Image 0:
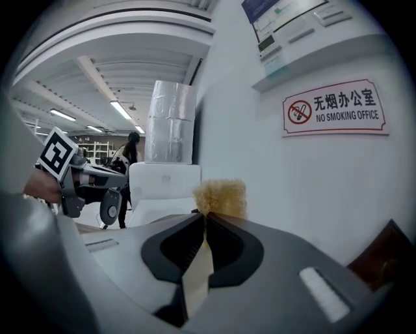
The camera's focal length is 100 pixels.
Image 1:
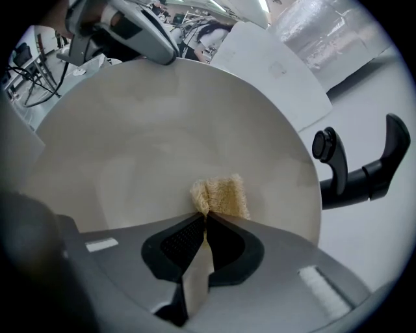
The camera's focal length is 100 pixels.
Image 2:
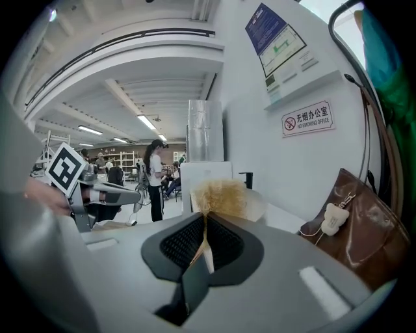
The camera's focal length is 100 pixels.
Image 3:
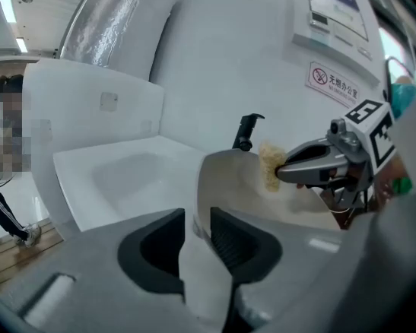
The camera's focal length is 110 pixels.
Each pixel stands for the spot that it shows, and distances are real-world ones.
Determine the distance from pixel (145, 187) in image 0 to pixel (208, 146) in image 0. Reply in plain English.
~51.6 cm
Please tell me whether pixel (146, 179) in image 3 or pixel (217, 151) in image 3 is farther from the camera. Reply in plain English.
Looks like pixel (217, 151) in image 3.
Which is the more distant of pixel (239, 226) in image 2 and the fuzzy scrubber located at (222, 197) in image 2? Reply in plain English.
The fuzzy scrubber located at (222, 197) in image 2 is the farther one.
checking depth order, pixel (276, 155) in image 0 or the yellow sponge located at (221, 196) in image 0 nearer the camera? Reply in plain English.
Closer: the yellow sponge located at (221, 196) in image 0
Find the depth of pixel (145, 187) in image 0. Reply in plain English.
The depth is 59.1 cm.
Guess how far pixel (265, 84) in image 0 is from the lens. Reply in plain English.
About 23.2 cm.
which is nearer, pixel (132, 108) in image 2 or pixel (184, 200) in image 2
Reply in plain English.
Pixel (184, 200) in image 2 is closest.
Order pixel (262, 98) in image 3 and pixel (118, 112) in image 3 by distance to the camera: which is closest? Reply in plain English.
Pixel (118, 112) in image 3 is closer to the camera.
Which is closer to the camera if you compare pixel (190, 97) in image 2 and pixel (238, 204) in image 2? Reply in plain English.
Pixel (238, 204) in image 2 is closest.
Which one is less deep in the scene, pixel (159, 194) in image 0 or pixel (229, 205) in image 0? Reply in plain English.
Pixel (229, 205) in image 0 is nearer the lens.
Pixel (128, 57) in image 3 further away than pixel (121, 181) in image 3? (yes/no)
Yes.
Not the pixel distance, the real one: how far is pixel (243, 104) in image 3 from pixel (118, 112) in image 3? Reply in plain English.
About 44.3 cm, straight-line.
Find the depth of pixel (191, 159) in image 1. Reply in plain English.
Somewhere near 12.2 cm.
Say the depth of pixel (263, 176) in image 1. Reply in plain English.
Estimated at 10.4 cm.
